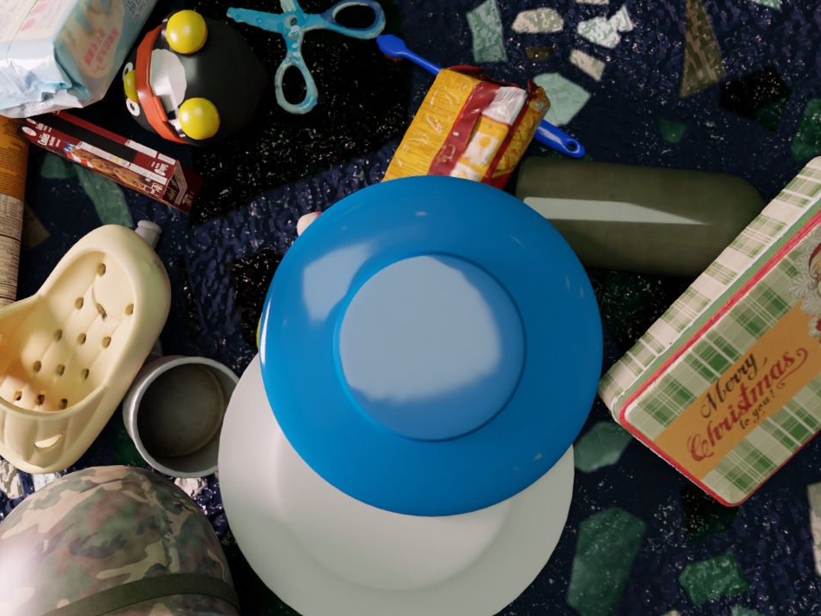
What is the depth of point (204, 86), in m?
0.568
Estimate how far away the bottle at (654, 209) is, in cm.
53.6
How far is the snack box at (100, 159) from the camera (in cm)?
64.4
